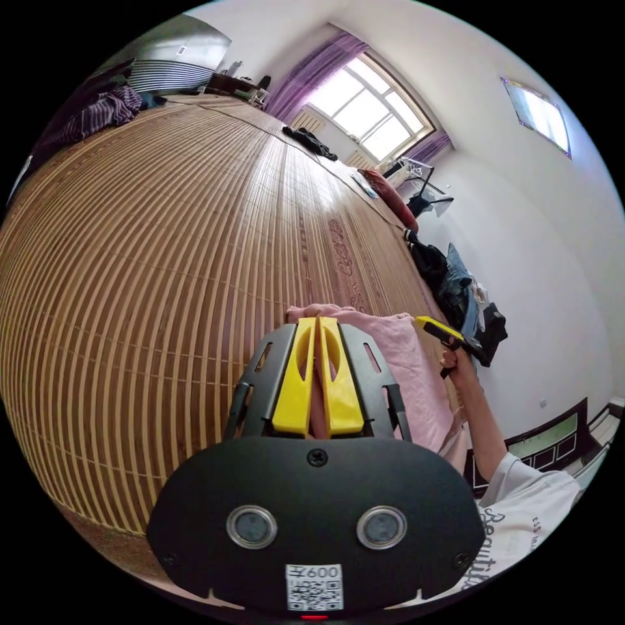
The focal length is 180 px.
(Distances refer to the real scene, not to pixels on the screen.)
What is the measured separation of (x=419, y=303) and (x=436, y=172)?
5.11m

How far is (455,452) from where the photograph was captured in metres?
0.52

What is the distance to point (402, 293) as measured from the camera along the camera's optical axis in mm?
685

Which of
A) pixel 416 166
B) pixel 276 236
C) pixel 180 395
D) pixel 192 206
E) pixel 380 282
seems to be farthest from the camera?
pixel 416 166

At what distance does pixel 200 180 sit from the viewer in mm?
260

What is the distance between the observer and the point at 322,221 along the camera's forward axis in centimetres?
50.4

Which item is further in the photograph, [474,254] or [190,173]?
[474,254]

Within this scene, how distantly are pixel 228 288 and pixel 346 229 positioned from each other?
0.51 metres

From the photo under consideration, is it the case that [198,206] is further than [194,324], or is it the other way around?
[198,206]

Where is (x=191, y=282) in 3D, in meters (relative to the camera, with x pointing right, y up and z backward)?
(-0.152, 0.045, -0.192)

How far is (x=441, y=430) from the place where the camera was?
0.40 metres

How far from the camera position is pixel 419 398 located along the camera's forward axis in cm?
38.9

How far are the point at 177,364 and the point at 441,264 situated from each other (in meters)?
1.34

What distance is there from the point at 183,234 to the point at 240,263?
0.10m

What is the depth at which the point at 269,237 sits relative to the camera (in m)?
0.32

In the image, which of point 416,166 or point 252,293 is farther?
point 416,166

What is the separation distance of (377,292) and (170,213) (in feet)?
1.72

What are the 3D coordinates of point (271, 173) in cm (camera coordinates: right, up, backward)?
(-13.7, 44.8, -45.4)

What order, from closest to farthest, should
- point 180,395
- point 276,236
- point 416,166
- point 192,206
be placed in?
1. point 180,395
2. point 192,206
3. point 276,236
4. point 416,166

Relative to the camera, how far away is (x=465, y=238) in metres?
2.83

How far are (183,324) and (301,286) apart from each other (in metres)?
0.21

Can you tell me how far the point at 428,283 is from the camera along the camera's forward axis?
1052mm

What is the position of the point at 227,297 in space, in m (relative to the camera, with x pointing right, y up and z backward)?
(-0.114, 0.029, -0.220)
